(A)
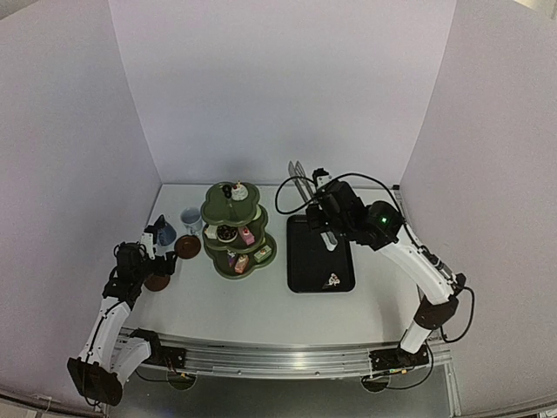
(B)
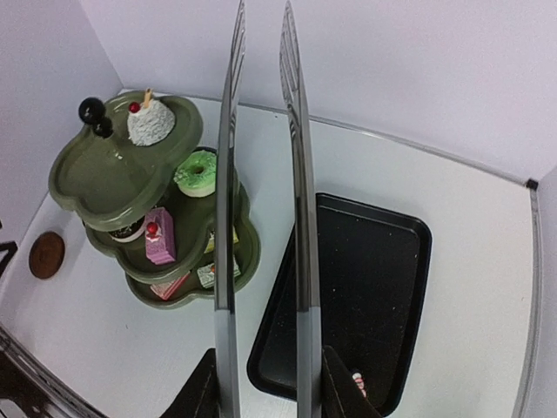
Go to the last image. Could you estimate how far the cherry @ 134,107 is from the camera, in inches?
around 11.5 inches
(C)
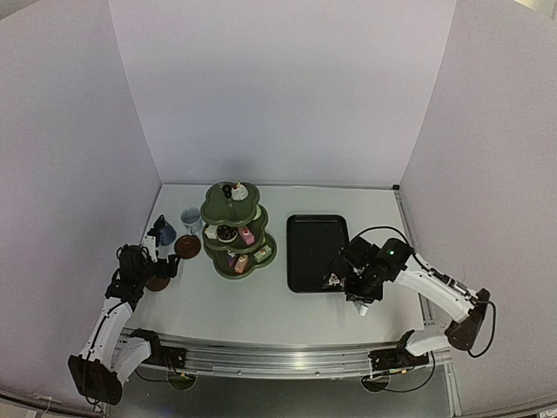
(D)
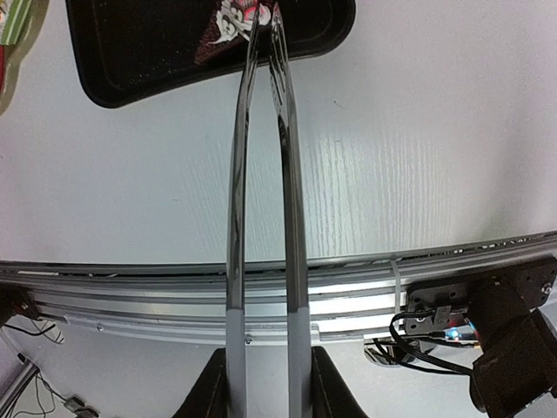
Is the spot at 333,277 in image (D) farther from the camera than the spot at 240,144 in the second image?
no
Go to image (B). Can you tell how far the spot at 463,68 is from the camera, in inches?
around 15.9 inches
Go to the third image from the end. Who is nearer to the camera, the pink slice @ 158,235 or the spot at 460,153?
the pink slice @ 158,235
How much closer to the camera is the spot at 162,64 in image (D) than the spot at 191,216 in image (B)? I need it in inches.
6.4 inches
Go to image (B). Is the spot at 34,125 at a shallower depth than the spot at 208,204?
no
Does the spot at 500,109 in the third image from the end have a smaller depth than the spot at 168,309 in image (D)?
no
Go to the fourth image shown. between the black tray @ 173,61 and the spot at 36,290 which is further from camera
the spot at 36,290
